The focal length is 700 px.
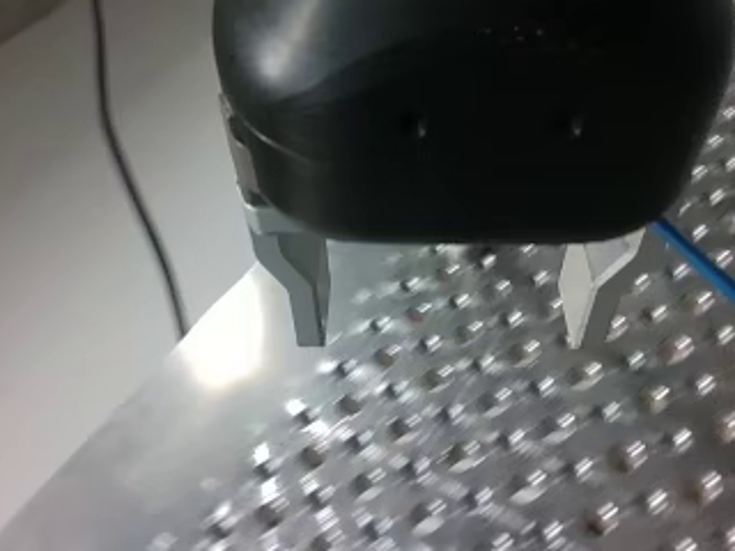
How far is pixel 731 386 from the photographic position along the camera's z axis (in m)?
0.196

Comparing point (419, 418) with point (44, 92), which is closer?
point (419, 418)

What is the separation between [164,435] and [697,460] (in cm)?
15.9

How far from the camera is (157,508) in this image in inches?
8.15

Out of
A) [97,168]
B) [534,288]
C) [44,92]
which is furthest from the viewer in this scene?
[44,92]

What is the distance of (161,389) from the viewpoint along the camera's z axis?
0.781ft

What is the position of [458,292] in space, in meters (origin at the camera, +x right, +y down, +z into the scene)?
(0.032, 0.006, 0.242)

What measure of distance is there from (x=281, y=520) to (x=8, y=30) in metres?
2.435

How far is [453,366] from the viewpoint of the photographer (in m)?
0.221

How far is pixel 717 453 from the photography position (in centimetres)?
18.4

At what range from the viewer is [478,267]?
0.249 metres

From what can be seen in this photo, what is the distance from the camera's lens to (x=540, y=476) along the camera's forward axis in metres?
0.190

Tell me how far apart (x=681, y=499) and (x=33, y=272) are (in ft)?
4.595

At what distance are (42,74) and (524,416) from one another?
2100 mm

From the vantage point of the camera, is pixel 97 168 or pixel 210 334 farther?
pixel 97 168

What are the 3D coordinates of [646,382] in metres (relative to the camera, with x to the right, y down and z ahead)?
(0.083, 0.032, 0.203)

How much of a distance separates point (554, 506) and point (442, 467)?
0.033 m

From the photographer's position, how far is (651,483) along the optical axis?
18.2cm

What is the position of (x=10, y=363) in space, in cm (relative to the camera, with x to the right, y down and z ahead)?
(-60.1, 15.0, 120.4)

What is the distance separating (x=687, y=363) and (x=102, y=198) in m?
1.469

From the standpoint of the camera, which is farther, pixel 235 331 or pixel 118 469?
pixel 235 331

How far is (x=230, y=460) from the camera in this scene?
8.39 inches

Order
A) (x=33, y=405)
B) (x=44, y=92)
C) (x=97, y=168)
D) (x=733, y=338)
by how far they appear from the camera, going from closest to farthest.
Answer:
(x=733, y=338) < (x=33, y=405) < (x=97, y=168) < (x=44, y=92)
